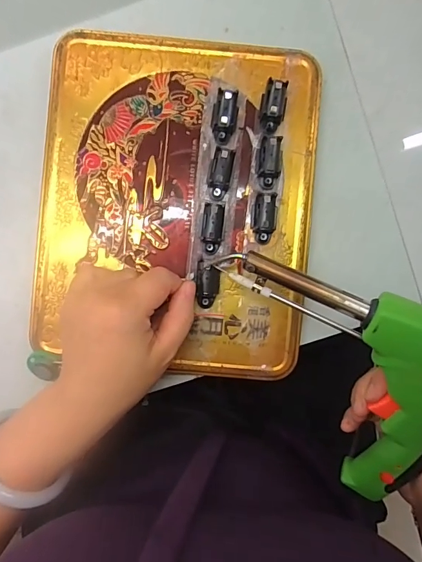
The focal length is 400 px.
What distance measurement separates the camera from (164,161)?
0.285 metres

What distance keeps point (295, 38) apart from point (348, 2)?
1.91 inches

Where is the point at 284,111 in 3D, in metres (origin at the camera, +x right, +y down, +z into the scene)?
(0.052, -0.121, 0.282)

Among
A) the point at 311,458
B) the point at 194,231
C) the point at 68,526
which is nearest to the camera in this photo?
the point at 68,526

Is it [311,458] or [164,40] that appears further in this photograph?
[311,458]

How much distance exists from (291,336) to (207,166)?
13.6 centimetres

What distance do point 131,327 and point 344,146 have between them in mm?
207

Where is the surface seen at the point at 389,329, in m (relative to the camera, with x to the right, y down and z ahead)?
(0.097, 0.026, 0.216)

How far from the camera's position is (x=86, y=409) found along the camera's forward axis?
238mm

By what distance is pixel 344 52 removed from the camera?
0.993 ft

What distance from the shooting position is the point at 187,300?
0.256 meters

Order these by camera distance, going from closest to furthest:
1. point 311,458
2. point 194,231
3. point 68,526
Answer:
point 68,526 → point 194,231 → point 311,458

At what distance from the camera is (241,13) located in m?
0.303

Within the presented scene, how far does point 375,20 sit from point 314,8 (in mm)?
47

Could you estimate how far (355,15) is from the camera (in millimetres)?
303

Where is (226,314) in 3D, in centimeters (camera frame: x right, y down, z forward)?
(1.1, 2.4, 28.4)

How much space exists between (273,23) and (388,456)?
32.3 cm

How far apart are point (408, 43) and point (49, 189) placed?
291 mm

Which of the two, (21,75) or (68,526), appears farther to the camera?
(21,75)

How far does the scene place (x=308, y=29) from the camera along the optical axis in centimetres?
30.3

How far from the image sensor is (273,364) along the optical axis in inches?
11.24

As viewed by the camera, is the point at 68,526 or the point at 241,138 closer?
the point at 68,526

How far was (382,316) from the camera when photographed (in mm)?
217
